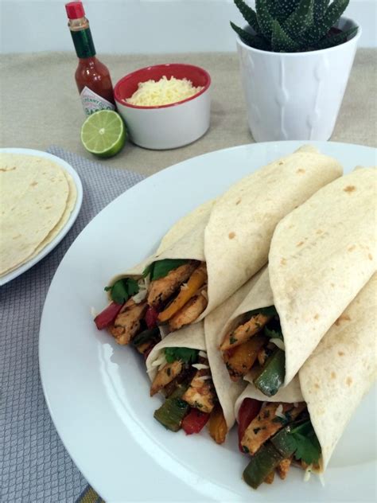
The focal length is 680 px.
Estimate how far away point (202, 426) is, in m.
0.44
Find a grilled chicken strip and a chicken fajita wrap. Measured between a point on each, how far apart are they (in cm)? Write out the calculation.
Grilled chicken strip: pixel (267, 425), depth ≈ 43.0 cm
Chicken fajita wrap: pixel (212, 247), depth ≈ 46.7 cm
Gap in the image plane ≈ 11.7 cm
Depth gap = 46.7 - 43.0 = 3.7 cm
Straight-line distance = sqrt(gap in the image plane^2 + depth gap^2) = sqrt(11.7^2 + 3.7^2) = 12.3 cm
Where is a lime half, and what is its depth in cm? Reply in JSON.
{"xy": [103, 133], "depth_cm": 66.0}
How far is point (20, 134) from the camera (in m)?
0.74
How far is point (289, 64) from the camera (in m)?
0.57
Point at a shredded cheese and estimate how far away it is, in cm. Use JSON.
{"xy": [162, 91], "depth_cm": 66.0}
